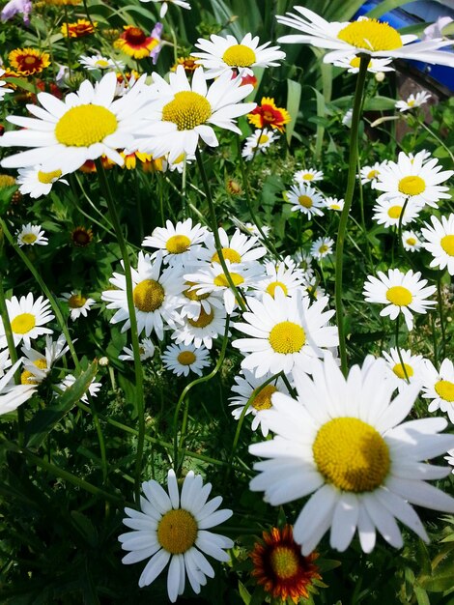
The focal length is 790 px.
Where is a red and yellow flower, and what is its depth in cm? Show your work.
Location: (269, 115)
Opposite edges: (248, 113), (290, 119)
Span in pixels = √((290 − 248)² + (119 − 113)²) = 42 px
Physical span ≈ 5.0 cm
Depth = focal length × physical span ÷ span in pixels = 790 × 5.0 ÷ 42 = 94.0 cm
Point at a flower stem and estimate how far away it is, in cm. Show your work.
Location: (346, 206)
Opposite edges: (343, 371), (360, 55)
Span in pixels = √((360 − 343)² + (371 − 55)²) = 316 px
Physical span ≈ 16.7 cm
Depth = focal length × physical span ÷ span in pixels = 790 × 16.7 ÷ 316 = 41.8 cm
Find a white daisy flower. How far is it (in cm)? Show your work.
Location: (176, 532)
Opposite edges: (170, 600), (189, 471)
Span in pixels = √((189 − 170)² + (600 − 471)²) = 130 px
Physical span ≈ 8.1 cm
Depth = focal length × physical span ÷ span in pixels = 790 × 8.1 ÷ 130 = 49.2 cm
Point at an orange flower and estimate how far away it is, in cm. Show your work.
Location: (135, 43)
Opposite edges: (119, 38), (154, 47)
Span in pixels = √((154 − 119)² + (47 − 38)²) = 36 px
Physical span ≈ 4.6 cm
Depth = focal length × physical span ÷ span in pixels = 790 × 4.6 ÷ 36 = 100.9 cm
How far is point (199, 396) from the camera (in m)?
0.785
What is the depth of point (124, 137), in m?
0.404
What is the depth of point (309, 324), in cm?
53.3
